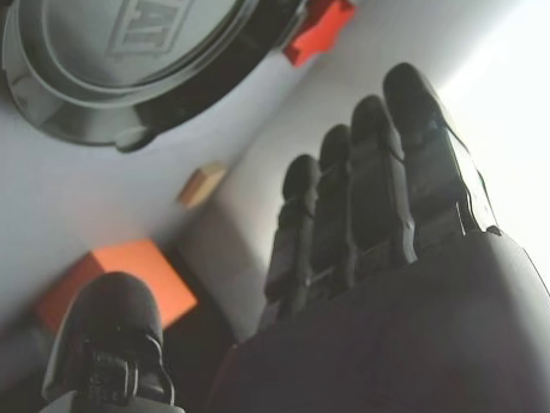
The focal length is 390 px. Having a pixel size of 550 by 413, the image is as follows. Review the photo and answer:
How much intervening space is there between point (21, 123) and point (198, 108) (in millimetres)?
95

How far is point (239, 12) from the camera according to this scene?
0.770ft

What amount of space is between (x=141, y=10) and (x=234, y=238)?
0.370 metres

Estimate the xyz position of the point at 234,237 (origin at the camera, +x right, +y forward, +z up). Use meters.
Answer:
(-0.053, 0.531, -0.041)

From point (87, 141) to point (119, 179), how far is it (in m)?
0.110

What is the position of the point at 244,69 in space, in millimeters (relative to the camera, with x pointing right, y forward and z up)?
(-19, 257, 86)

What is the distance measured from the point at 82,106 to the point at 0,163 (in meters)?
0.054

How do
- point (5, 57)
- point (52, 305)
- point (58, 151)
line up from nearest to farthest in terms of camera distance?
point (5, 57)
point (58, 151)
point (52, 305)

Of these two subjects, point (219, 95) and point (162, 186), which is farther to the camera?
point (162, 186)

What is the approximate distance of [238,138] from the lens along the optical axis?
1.335ft

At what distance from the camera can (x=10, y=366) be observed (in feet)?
1.755

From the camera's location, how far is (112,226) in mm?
380

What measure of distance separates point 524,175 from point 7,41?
0.382m

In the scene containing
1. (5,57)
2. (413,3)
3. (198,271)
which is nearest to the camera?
(5,57)

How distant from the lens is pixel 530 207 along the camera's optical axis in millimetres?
358

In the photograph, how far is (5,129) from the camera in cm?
19.5

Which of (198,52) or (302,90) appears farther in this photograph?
(302,90)

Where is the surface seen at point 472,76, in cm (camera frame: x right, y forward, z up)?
(17.0, 33.8, 11.2)

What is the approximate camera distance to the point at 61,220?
0.305m

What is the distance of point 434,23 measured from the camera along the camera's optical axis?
0.333m

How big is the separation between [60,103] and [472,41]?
308mm

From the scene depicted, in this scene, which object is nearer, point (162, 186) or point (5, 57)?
point (5, 57)

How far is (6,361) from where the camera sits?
1.672 ft
